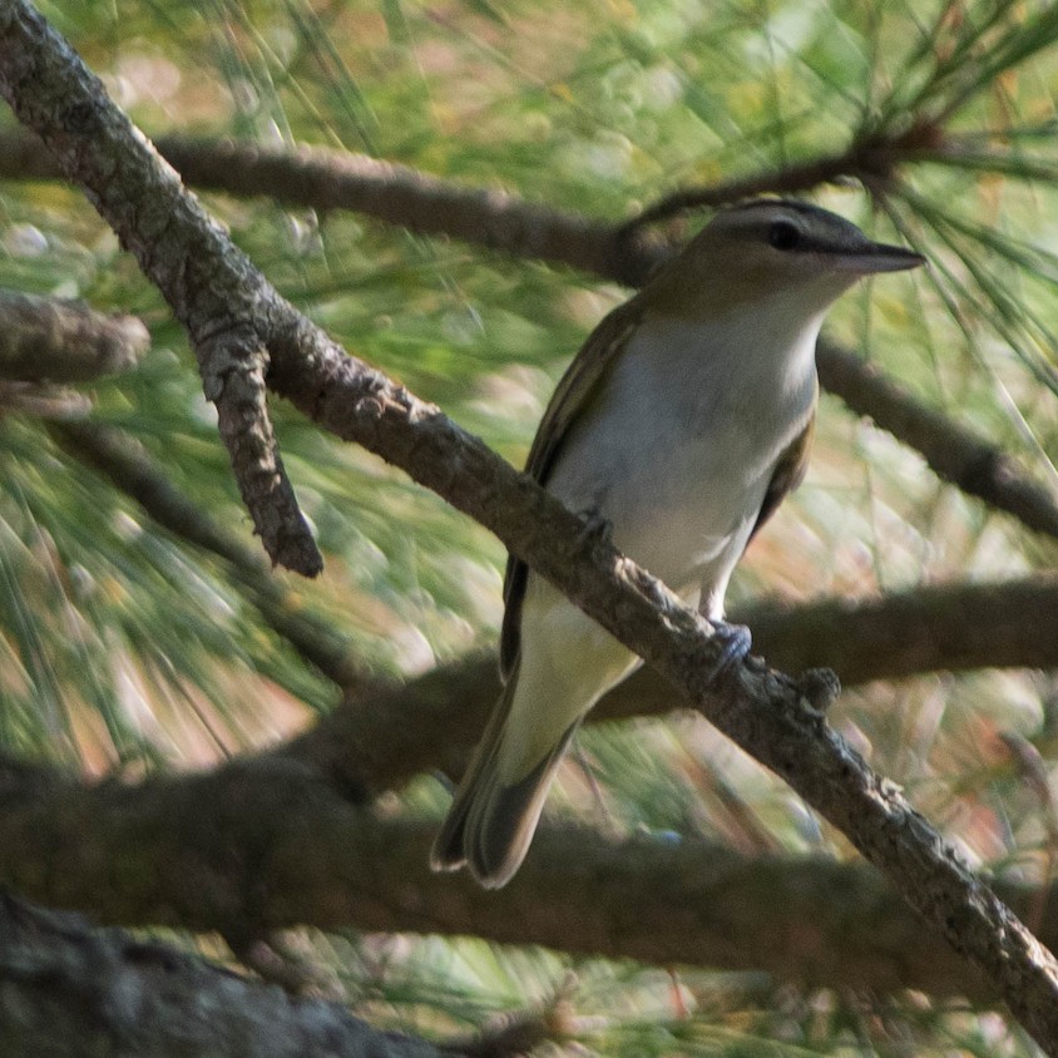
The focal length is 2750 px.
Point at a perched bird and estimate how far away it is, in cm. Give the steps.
Pixel: (658, 481)
Opposite edges: (454, 868), (802, 204)
Apparent size = √((802 − 454)² + (868 − 204)²) = 750 px
Physical size ≈ 13.5 cm
Depth = focal length × physical size ÷ apparent size = 2750 × 13.5 ÷ 750 = 49.5 cm
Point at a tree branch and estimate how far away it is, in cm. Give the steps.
Pixel: (212, 539)
Opposite edges: (58, 421), (365, 681)
Apparent size = √((365 − 58)² + (681 − 421)²) = 402 px
Physical size ≈ 7.0 cm
Depth = focal length × physical size ÷ apparent size = 2750 × 7.0 ÷ 402 = 47.9 cm
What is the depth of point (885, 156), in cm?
44.1
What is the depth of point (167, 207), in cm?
34.6
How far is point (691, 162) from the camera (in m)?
0.504
